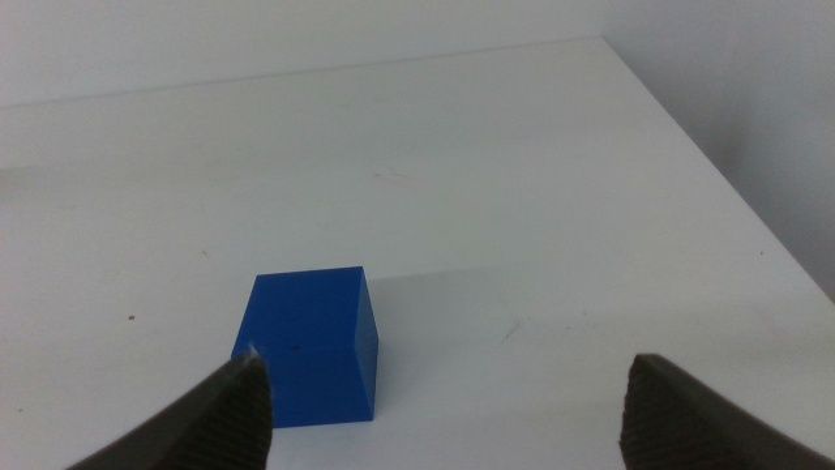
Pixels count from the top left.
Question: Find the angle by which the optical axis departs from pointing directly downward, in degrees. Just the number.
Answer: 52

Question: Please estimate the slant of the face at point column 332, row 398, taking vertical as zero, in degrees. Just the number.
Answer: 2

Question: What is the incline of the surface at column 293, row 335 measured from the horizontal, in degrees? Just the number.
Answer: 2

